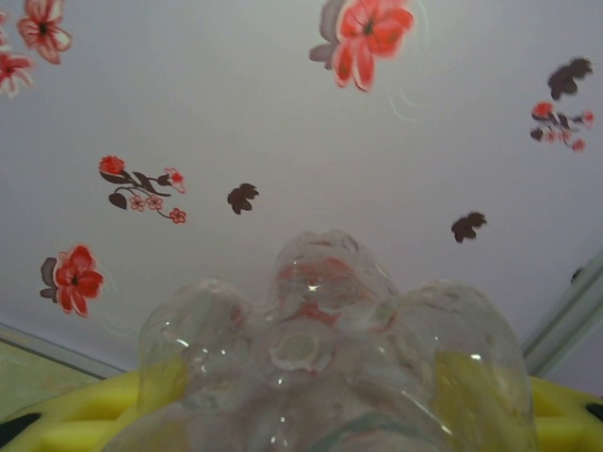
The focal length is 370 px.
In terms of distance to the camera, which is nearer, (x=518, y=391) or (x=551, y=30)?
(x=518, y=391)

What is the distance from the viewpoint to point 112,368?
544mm

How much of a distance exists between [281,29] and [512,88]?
9.54 inches

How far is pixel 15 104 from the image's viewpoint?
423 millimetres

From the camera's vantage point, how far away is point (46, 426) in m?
0.061

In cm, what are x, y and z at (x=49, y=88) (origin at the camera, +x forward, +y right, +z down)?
(41.4, -29.1, -15.7)

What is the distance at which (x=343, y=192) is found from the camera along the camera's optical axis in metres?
0.428

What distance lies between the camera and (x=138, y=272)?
49.4 centimetres

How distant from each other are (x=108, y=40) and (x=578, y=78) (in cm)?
48.7

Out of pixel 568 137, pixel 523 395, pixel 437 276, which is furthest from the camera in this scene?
pixel 437 276

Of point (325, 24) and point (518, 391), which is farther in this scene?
point (325, 24)

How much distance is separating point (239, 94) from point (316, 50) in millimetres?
93

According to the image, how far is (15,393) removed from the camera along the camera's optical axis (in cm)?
45.8

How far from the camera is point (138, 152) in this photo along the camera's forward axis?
432 mm

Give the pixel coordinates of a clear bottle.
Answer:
[316,347]

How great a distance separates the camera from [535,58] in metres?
0.358

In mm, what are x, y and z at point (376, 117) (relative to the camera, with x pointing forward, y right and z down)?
(394, 78, -118)

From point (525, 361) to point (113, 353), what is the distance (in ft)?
1.897
